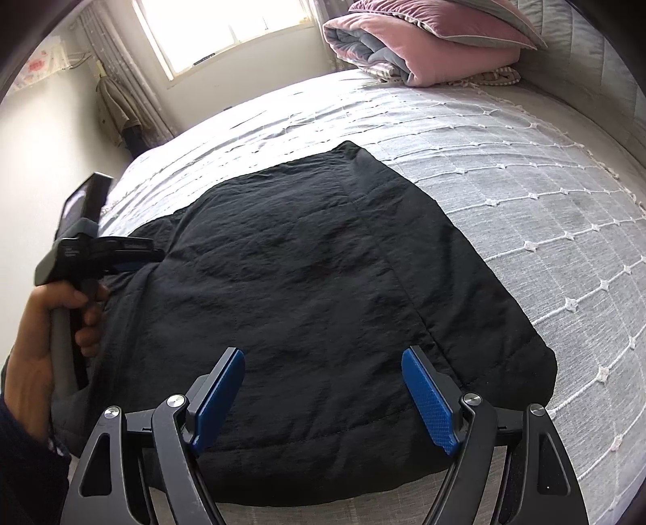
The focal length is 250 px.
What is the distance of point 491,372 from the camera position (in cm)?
9.5

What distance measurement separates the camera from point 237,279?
187 mm

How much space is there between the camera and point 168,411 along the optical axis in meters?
0.06

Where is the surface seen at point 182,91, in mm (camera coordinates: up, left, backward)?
(1626, 1212, -1387)

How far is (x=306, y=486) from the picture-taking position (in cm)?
9.3

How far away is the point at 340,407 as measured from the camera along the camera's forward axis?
11.4 cm

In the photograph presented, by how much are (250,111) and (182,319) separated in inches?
35.75

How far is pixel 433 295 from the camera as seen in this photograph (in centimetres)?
13.5

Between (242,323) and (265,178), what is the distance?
0.22 metres

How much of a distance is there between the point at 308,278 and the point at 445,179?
213mm

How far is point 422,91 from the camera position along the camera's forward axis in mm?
486

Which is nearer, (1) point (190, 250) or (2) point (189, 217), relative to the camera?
(1) point (190, 250)

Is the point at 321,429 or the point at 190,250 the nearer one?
the point at 321,429

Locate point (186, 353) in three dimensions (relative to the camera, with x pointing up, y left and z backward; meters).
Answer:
(-0.051, 0.100, -0.155)

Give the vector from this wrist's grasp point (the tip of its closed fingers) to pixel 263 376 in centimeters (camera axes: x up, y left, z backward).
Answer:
(-1.8, 3.7, -0.6)

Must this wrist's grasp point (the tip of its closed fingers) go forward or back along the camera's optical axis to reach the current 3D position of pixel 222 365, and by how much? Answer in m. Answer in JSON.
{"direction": "back", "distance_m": 0.036}

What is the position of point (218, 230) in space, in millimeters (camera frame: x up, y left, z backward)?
(53, 107, -231)

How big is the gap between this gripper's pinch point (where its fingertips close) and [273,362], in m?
0.04

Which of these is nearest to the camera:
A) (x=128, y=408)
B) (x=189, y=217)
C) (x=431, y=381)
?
(x=431, y=381)

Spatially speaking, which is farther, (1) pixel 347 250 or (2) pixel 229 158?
(2) pixel 229 158

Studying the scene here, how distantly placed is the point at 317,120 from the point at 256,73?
5.772 feet

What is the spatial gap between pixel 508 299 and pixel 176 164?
846mm

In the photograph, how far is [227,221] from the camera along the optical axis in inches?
9.42

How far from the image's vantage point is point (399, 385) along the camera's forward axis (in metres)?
0.11

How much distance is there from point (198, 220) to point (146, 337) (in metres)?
0.15

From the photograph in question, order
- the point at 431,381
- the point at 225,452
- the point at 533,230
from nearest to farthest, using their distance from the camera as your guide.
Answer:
the point at 431,381 < the point at 225,452 < the point at 533,230

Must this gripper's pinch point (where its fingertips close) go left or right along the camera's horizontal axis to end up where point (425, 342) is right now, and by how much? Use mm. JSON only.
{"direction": "right", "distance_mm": 51}
